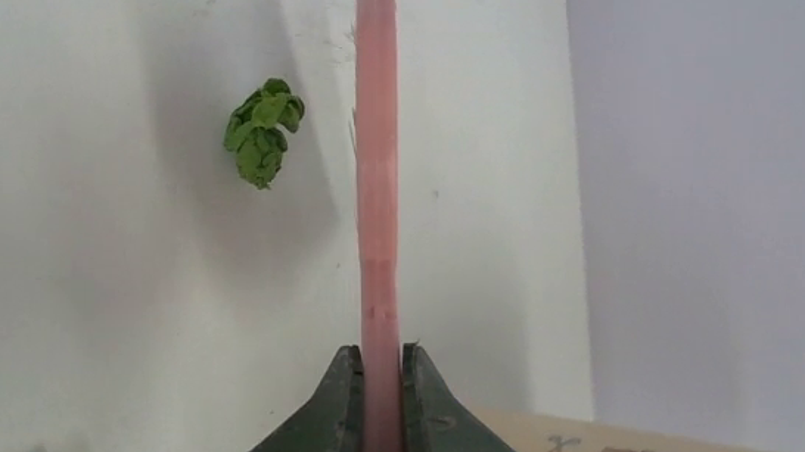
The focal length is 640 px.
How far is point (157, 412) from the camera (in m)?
0.24
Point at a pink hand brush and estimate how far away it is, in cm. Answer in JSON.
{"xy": [378, 147], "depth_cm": 12.5}
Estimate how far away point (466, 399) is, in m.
0.41
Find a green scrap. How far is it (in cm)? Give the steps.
Pixel: (263, 131)
Endpoints: (240, 176), (282, 80)
Apparent size = √((282 - 240)² + (176 - 80)²) = 105 px
Actual size ≈ 4.2 cm
Depth = focal length × actual size / apparent size = 640 × 4.2 / 105 = 25.6 cm
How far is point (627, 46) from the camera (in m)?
0.47
